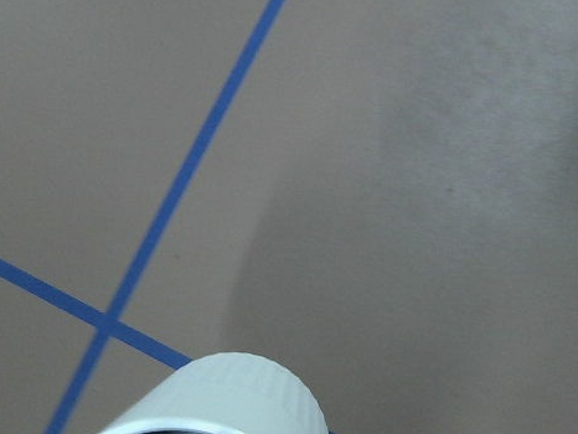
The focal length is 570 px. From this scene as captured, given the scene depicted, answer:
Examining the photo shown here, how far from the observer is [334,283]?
0.341 m

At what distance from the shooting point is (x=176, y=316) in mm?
348

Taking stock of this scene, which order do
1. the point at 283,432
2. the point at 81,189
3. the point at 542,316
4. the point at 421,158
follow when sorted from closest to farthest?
the point at 283,432, the point at 542,316, the point at 421,158, the point at 81,189

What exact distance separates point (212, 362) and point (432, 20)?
27.5 centimetres

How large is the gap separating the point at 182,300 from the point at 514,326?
0.195 meters

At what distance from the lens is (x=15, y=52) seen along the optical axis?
0.408m

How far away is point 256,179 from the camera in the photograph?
362 mm

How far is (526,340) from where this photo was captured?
1.052ft

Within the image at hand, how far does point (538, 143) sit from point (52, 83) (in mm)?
319

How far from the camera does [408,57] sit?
36.8 centimetres

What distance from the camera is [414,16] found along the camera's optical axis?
0.374m

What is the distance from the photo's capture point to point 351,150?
35.9cm

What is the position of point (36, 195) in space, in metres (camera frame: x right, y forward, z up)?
(-0.167, 0.379, 0.014)

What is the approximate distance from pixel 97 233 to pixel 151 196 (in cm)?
4.2

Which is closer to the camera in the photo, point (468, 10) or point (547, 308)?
point (547, 308)

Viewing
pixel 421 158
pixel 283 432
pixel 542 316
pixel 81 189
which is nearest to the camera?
pixel 283 432

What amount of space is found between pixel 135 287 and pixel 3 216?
0.348ft

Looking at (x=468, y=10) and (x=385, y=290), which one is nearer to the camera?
(x=385, y=290)

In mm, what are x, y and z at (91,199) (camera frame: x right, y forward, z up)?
(-129, 374, 12)

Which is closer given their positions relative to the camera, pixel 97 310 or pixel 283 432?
pixel 283 432

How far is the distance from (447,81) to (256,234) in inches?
6.00

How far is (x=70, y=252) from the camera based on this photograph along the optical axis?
1.205ft

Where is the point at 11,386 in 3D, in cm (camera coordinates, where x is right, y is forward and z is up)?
(-17.2, 35.0, -10.5)
